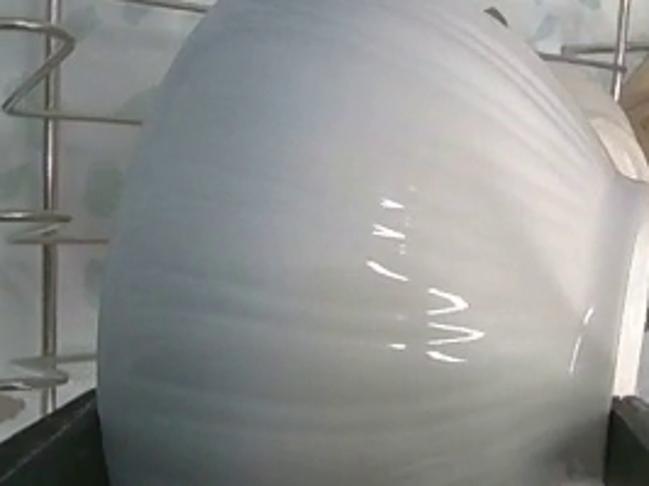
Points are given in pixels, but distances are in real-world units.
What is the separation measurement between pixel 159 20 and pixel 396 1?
5.87 inches

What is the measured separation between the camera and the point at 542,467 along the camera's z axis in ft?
0.43

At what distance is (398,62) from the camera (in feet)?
0.42

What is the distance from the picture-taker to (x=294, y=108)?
0.408ft

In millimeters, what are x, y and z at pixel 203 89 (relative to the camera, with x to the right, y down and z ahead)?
(-16, -21, 130)

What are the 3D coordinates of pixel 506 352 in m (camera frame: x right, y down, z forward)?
(0.024, 0.015, 0.125)

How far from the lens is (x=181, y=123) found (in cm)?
12.9

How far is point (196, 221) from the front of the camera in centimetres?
12.2

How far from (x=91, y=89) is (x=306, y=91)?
154 millimetres

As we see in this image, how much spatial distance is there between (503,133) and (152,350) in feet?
0.18

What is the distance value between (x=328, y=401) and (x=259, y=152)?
33 millimetres

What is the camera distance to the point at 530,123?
134mm

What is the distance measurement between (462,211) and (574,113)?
0.03m

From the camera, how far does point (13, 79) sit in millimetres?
255

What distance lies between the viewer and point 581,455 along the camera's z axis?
0.441 feet

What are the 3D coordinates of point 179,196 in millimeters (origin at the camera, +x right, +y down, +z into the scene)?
(-18, -6, 124)

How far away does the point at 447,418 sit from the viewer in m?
0.12
